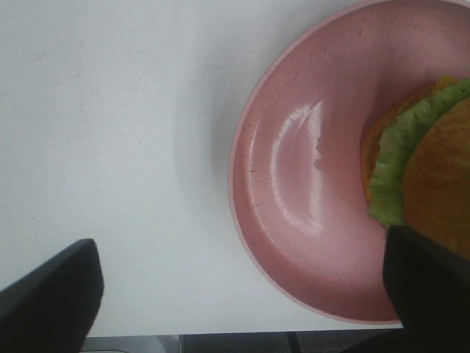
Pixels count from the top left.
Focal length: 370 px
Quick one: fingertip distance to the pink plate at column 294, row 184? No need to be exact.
13 centimetres

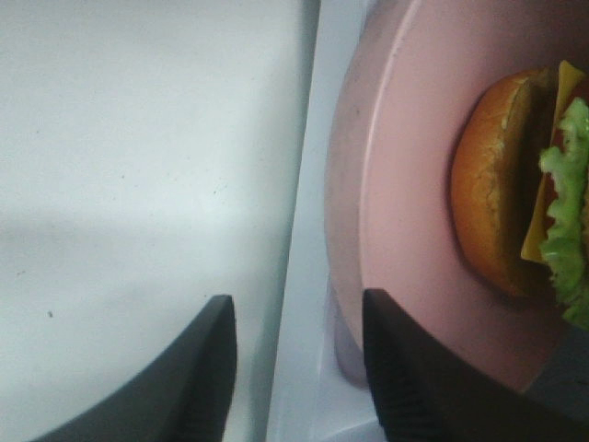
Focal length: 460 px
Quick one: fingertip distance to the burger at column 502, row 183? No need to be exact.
13 centimetres

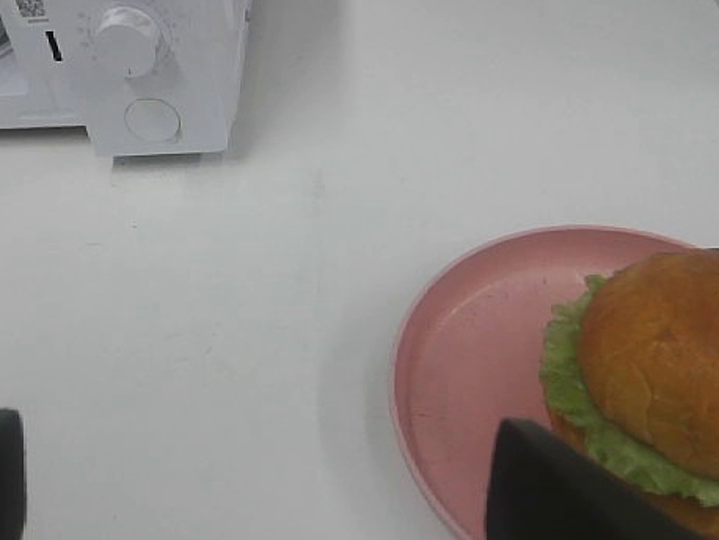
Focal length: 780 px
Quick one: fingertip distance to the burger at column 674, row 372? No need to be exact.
23 centimetres

